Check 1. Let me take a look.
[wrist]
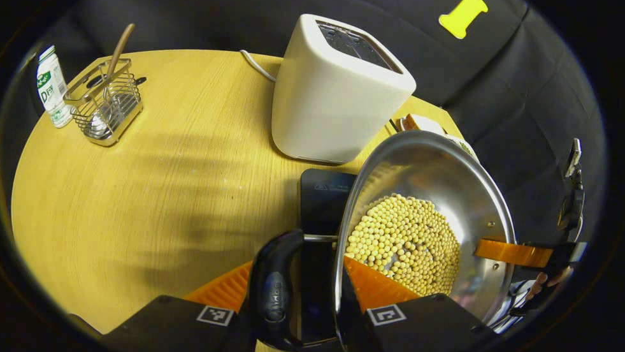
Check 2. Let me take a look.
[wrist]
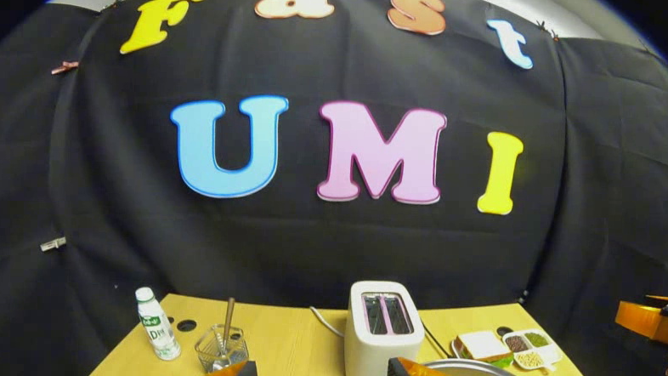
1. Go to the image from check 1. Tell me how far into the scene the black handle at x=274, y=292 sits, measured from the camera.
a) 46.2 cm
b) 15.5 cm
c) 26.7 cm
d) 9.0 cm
d
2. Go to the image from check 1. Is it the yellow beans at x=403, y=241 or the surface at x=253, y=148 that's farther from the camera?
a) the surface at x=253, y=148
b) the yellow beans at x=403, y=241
a
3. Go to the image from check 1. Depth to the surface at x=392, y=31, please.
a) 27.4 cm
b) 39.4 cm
b
